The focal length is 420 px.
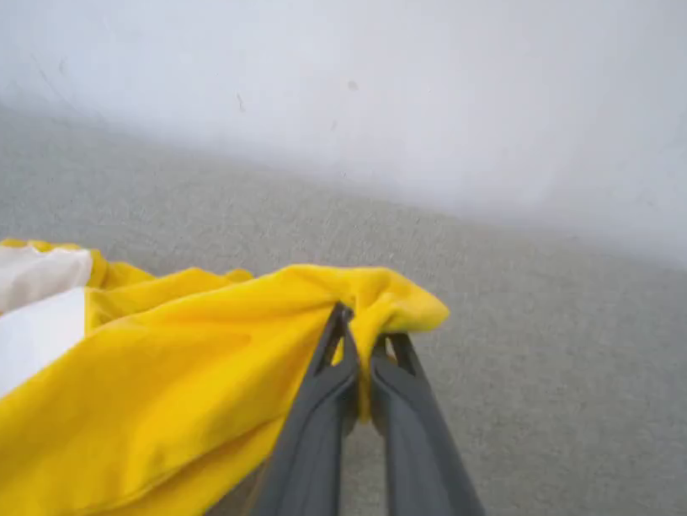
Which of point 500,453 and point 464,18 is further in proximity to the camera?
point 464,18

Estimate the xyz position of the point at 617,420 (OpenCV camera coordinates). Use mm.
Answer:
(162, 96, 235)

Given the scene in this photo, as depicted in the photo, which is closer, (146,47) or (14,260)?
(14,260)

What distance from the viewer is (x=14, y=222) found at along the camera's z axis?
0.986ft

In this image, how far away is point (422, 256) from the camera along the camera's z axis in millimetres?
308

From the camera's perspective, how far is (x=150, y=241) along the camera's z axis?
0.297 meters

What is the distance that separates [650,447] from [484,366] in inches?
4.05

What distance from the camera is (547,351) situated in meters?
0.262

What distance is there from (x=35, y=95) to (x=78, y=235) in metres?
0.363

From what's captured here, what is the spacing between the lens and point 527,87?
34.7cm

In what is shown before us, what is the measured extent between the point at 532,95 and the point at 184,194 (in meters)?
0.305

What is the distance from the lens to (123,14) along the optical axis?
0.408m

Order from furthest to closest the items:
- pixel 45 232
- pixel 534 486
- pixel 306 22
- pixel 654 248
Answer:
1. pixel 654 248
2. pixel 306 22
3. pixel 45 232
4. pixel 534 486

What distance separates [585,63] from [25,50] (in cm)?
58.4

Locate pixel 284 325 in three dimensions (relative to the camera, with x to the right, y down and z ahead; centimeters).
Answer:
(-1.8, 2.1, 13.1)

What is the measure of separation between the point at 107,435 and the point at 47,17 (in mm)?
492

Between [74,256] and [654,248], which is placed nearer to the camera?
[74,256]

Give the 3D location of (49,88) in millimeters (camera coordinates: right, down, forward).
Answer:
(-358, -206, 512)

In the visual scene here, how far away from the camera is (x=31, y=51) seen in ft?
1.562

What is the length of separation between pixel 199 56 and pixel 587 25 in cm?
35.1

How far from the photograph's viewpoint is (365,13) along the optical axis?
343 mm

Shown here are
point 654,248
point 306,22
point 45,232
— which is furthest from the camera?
point 654,248

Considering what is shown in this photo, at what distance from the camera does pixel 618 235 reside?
1.414ft
